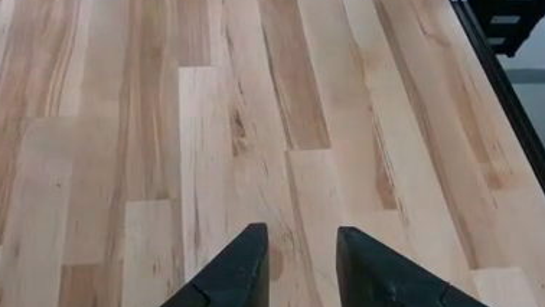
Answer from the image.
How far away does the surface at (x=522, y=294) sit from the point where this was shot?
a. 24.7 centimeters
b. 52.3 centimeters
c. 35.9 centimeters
c.
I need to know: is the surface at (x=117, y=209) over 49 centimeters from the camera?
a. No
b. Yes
a.
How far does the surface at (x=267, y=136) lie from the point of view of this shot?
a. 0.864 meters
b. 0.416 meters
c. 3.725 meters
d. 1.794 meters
b.
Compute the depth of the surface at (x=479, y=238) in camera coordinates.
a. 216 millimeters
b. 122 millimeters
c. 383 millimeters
c.
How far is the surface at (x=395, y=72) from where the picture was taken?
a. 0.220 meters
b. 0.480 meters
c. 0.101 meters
b.
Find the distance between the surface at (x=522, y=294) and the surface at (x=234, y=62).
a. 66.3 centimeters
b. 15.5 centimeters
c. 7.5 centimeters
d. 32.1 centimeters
d.
